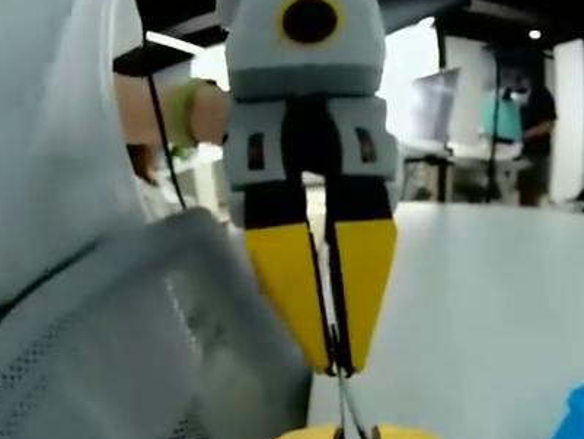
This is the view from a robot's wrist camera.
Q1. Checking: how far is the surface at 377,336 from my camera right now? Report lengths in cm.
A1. 26.5cm

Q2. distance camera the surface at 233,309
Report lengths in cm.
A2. 21.6cm

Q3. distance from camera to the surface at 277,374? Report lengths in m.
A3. 0.221m

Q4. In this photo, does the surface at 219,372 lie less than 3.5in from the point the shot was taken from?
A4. nope

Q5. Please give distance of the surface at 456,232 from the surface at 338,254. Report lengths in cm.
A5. 48.1cm

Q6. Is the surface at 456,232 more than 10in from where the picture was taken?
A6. yep

